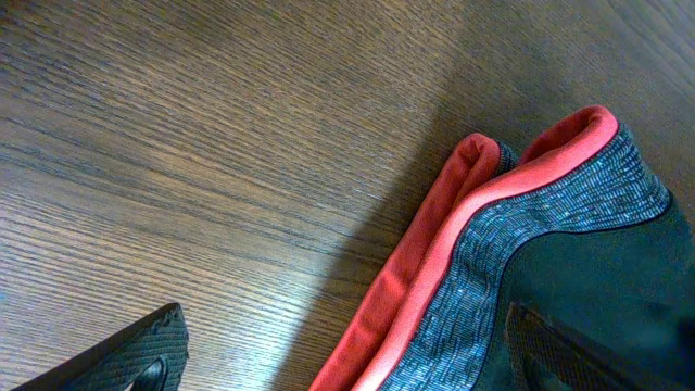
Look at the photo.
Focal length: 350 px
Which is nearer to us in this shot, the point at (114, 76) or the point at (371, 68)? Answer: point at (114, 76)
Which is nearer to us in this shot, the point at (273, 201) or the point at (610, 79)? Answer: point at (273, 201)
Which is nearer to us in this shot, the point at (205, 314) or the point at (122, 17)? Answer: point at (122, 17)
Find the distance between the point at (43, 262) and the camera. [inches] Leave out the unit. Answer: 4.7
